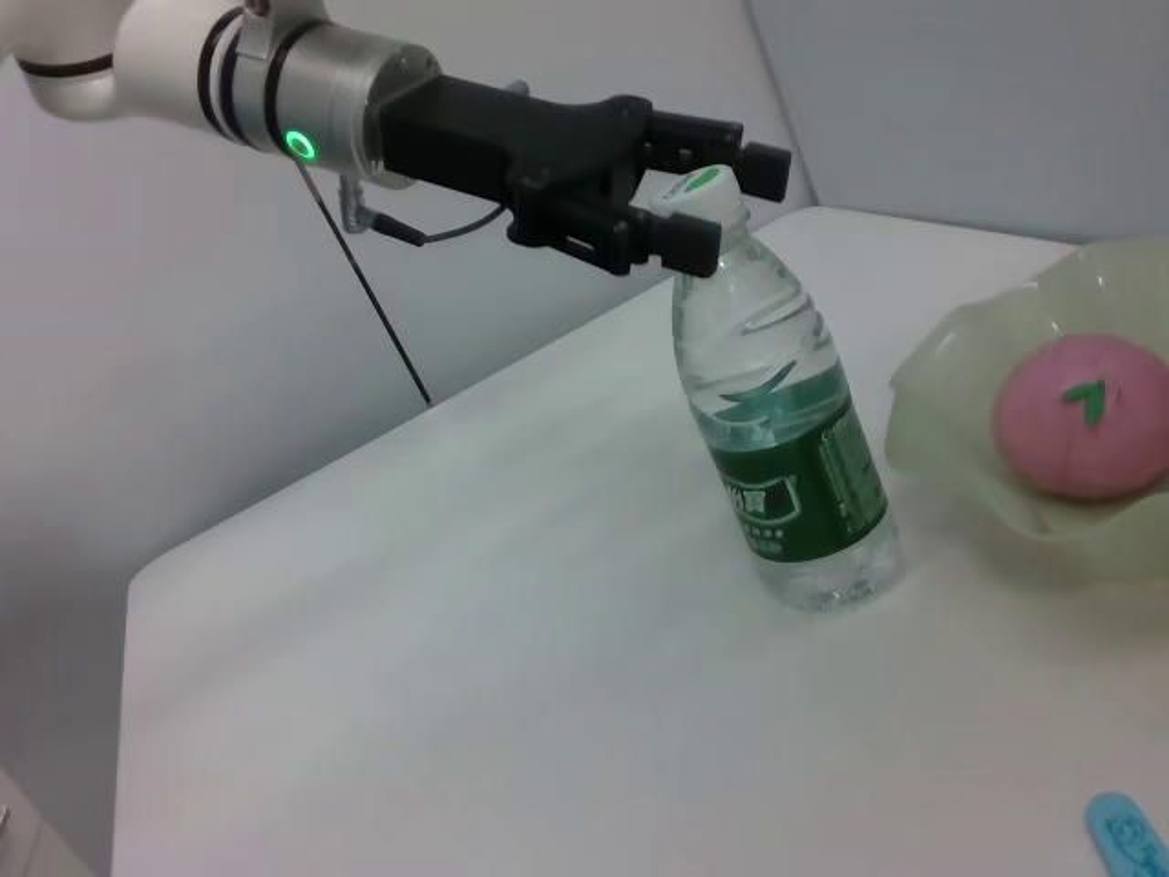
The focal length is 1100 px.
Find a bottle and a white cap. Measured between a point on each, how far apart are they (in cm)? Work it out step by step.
Bottle: pixel (764, 384), depth: about 39.9 cm
White cap: pixel (707, 192), depth: about 38.2 cm
Gap across the image: about 6.9 cm
Depth gap = 39.9 - 38.2 = 1.7 cm
Distance = sqrt(gap across the image^2 + depth gap^2) = sqrt(6.9^2 + 1.7^2) = 7.1 cm
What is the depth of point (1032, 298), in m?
0.496
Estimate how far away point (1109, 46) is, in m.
0.546
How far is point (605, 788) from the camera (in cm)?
40.8
